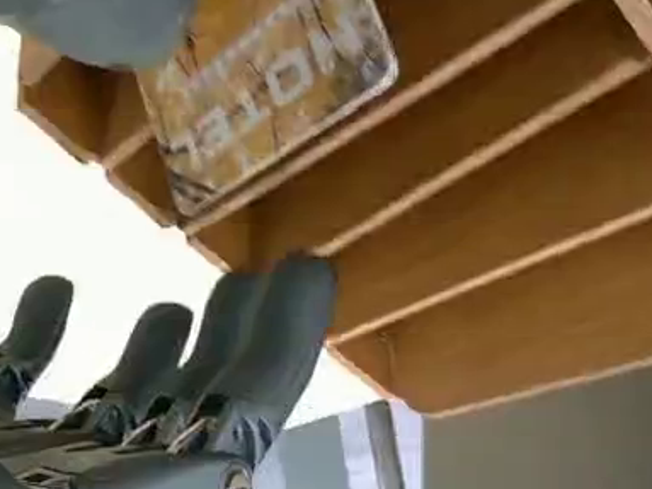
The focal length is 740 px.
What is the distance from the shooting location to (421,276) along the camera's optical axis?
0.609 ft

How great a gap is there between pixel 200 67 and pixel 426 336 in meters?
0.106

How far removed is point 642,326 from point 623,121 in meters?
0.046

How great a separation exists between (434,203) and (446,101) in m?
0.035

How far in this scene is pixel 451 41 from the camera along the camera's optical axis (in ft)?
0.458

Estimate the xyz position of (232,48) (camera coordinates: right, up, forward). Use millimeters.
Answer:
(-18, 36, 136)

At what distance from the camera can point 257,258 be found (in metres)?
0.189

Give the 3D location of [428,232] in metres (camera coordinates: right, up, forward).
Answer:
(0.024, 0.003, 0.189)

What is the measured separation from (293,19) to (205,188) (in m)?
0.036

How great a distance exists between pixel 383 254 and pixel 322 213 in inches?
0.98

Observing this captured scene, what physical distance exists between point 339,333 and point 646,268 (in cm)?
7.2

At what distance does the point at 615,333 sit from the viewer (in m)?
0.181

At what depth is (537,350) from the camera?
19.1cm

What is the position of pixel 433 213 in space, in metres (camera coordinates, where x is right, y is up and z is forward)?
(0.025, 0.007, 0.190)

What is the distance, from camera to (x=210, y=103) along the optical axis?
0.140 m

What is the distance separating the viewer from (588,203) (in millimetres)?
165

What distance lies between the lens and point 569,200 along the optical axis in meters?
0.168

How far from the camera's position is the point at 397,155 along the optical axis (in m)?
0.168
